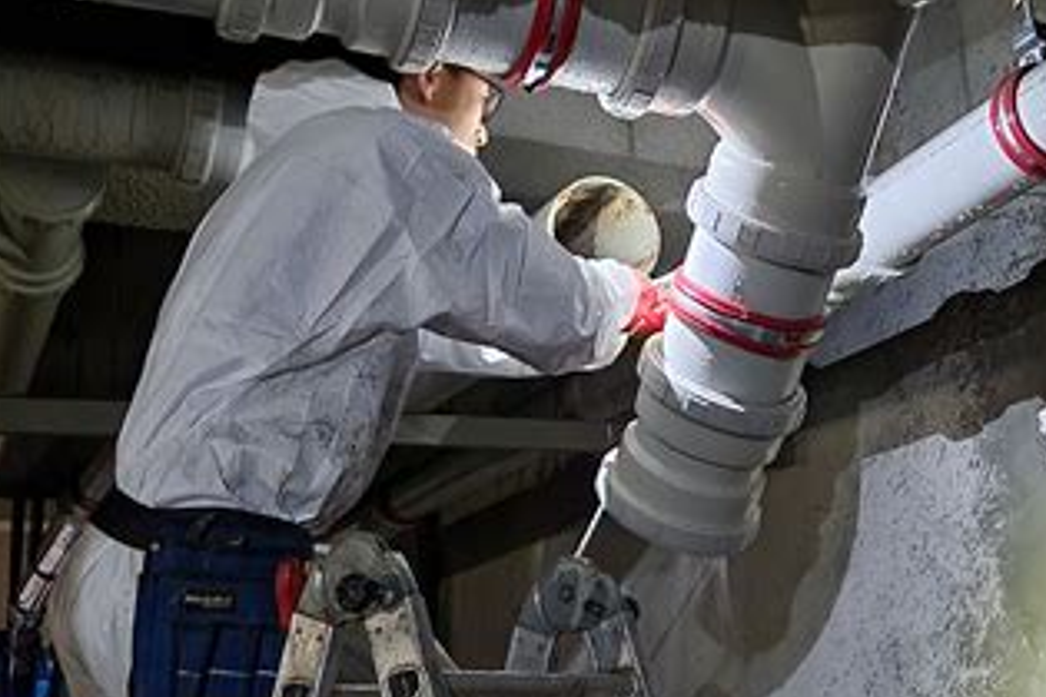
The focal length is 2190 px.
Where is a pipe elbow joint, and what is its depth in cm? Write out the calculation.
Location: (695, 463)
Endpoints: (639, 536), (795, 389)
Size in the image = √((795 − 639)² + (536 − 389)²) = 214 px
Physical size ≈ 27.8 cm
Depth = focal length × physical size / size in the image = 2190 × 27.8 / 214 = 284.5 cm
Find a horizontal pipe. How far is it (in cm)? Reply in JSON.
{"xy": [1034, 137], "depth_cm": 261.1}
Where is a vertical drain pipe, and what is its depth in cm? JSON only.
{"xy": [755, 263], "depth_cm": 266.9}
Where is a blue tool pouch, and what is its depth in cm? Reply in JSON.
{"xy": [210, 622], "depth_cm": 258.9}
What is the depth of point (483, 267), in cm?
265.8
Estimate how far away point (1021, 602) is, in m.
2.893
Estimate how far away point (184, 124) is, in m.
3.143
